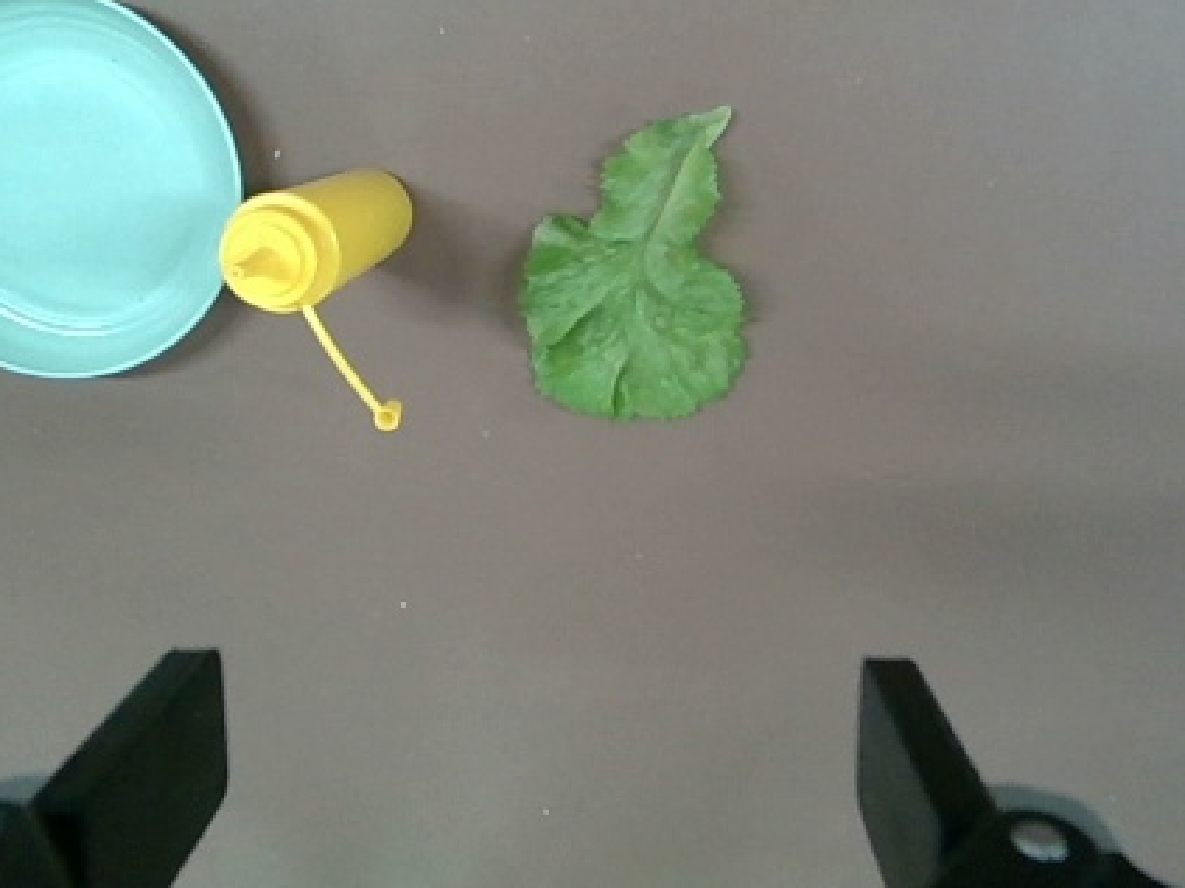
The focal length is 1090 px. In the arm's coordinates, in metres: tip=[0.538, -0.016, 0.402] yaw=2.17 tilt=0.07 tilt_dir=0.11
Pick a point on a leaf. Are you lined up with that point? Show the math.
Leaf: at (631, 312)
Where the gripper would land: (619, 268)
Error right in the picture ≈ 0.006 m
Error up in the picture ≈ -0.023 m
Picture right, in the arm's axes = (cos(yaw), sin(yaw)) = (cos(2.17), sin(2.17)) = (-0.564, 0.826)
Picture up, in the arm's axes = (-sin(yaw), cos(yaw)) = (-0.826, -0.564)
Move = error right * picture right + error up * picture up = 0.006 * (-0.564, 0.826) + (-0.023) * (-0.826, -0.564) = (0.016, 0.018) m
New position = tip + move = (0.538, -0.016) + (0.016, 0.018) = (0.554, 0.002) m
Distance to move = sqrt(0.016^2 + 0.018^2) = 0.024 m
Lined up (within 0.02 m)? 0.024 >= 0.02, so no
